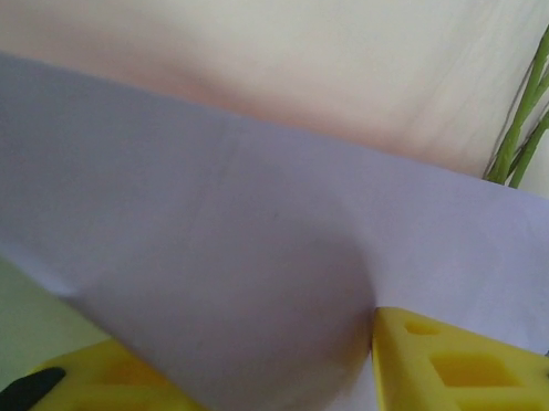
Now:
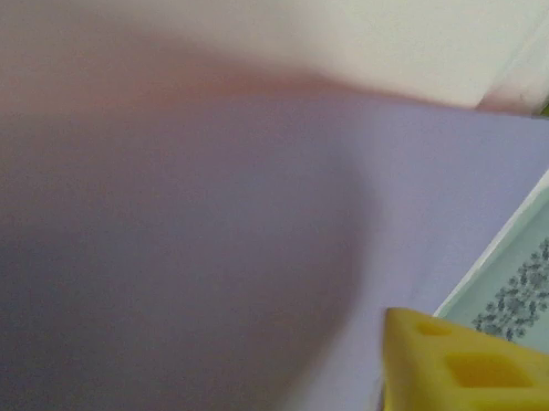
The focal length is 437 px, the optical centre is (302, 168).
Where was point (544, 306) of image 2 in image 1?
out of view
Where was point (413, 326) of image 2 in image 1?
on the gripper
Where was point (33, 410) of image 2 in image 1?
on the gripper
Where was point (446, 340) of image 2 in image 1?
on the gripper
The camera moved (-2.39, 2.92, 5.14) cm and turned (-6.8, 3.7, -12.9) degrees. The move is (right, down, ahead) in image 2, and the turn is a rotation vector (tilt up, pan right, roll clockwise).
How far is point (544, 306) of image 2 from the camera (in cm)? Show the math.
Match in image 1: out of view, so can't triangulate
Estimated depth ≈ 70.9 cm
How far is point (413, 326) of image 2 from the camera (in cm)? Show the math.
Match in image 1: it moves with the camera, so can't triangulate
Estimated depth ≈ 8.0 cm
